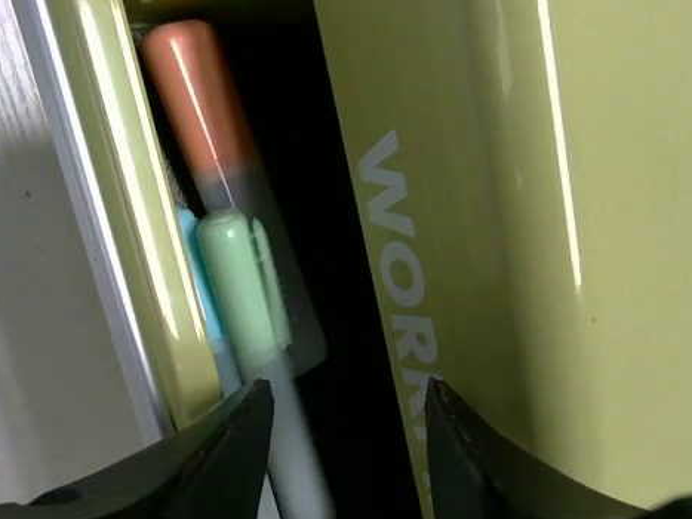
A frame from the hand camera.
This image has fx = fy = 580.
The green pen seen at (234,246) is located 0.06 meters from the end effector's fingertips.
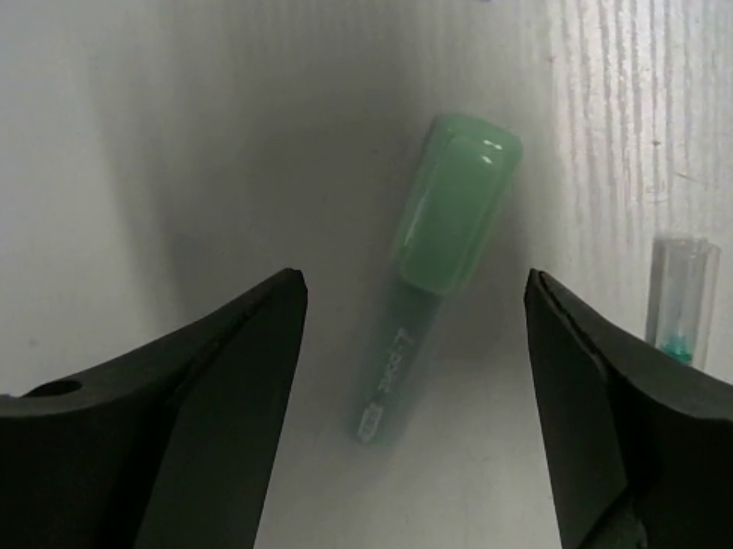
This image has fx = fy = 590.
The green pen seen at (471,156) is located 0.04 meters from the end effector's fingertips.
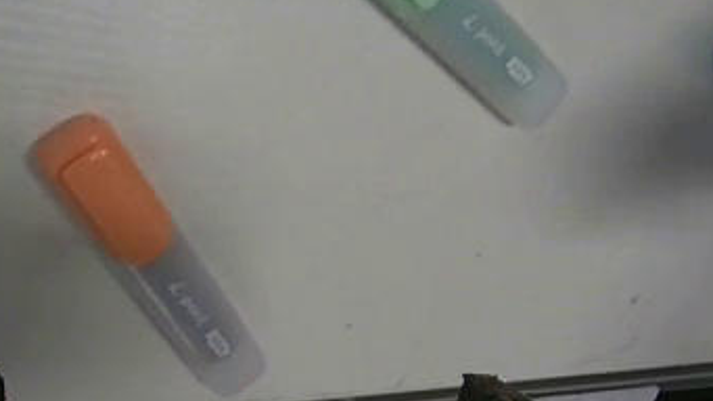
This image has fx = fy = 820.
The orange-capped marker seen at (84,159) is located 0.11 meters from the end effector's fingertips.
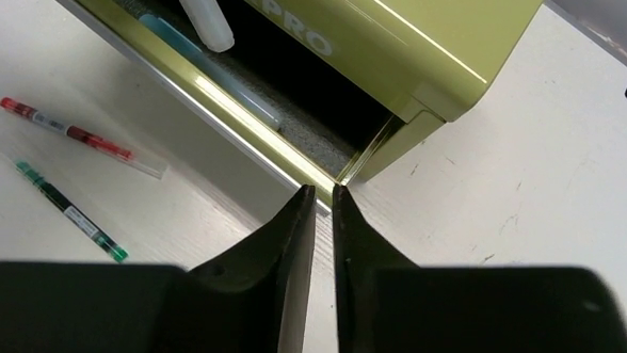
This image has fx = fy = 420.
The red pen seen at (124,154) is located 0.26 meters from the end effector's fingertips.
